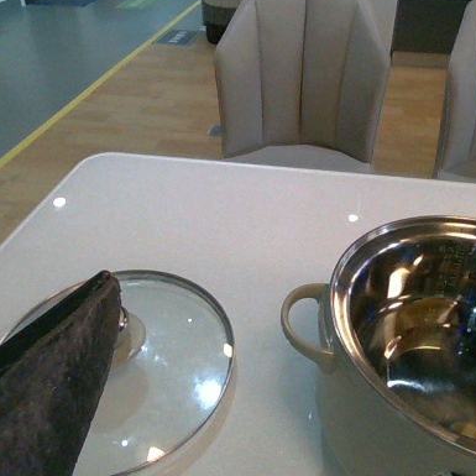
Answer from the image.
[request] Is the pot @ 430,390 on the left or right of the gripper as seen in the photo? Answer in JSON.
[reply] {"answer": "right"}
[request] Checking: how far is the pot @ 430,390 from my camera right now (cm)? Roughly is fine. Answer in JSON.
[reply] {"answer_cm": 44}
